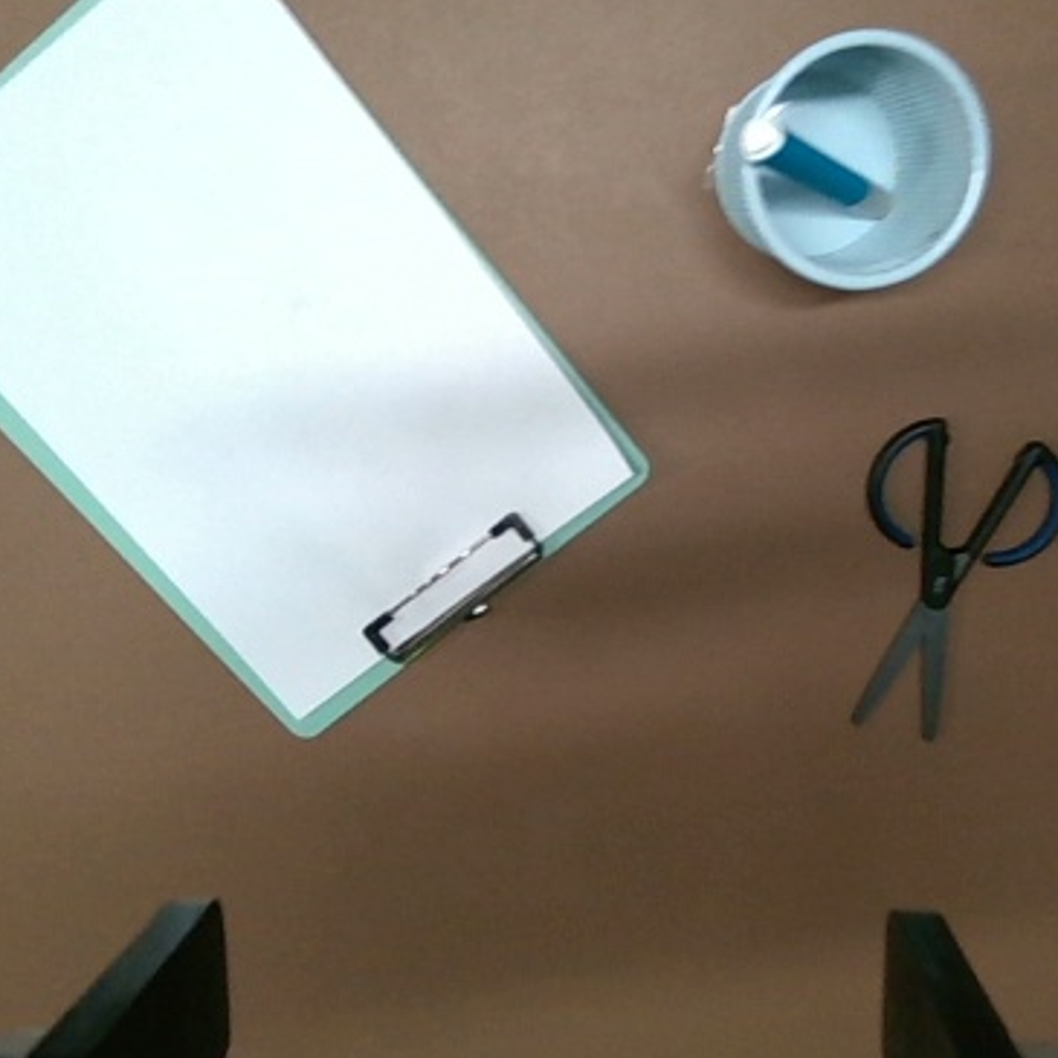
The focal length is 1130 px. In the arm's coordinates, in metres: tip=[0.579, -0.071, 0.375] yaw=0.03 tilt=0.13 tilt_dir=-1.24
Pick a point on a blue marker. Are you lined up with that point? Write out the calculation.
Blue marker: pixel (769, 146)
Spot straight below the gripper: (576, 472)
Offset right in the picture: about 0.070 m
Offset up in the picture: about 0.134 m
Picture right, in the arm's axes = (cos(yaw), sin(yaw)) = (cos(0.03), sin(0.03)) = (1.000, 0.030)
Picture up, in the arm's axes = (-sin(yaw), cos(yaw)) = (-0.030, 1.000)
Move = offset right * picture right + offset up * picture up = 0.070 * (1.000, 0.030) + 0.134 * (-0.030, 1.000) = (0.066, 0.136) m
New position = tip + move = (0.579, -0.071) + (0.066, 0.136) = (0.645, 0.065) m
Length of the move = sqrt(0.066^2 + 0.136^2) = 0.151 m
Lined up (within 0.02 m)? 0.151 >= 0.02, so no
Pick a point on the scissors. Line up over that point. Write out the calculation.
Scissors: pixel (943, 566)
Spot straight below the gripper: (576, 472)
Offset right in the picture: about 0.177 m
Offset up in the picture: about -0.050 m
Picture right, in the arm's axes = (cos(yaw), sin(yaw)) = (cos(0.03), sin(0.03)) = (1.000, 0.030)
Picture up, in the arm's axes = (-sin(yaw), cos(yaw)) = (-0.030, 1.000)
Move = offset right * picture right + offset up * picture up = 0.177 * (1.000, 0.030) + (-0.050) * (-0.030, 1.000) = (0.178, -0.045) m
New position = tip + move = (0.579, -0.071) + (0.178, -0.045) = (0.757, -0.116) m
Length of the move = sqrt(0.178^2 + (-0.045)^2) = 0.184 m
Lined up before the move (within 0.02 m)? 0.184 >= 0.02, so no
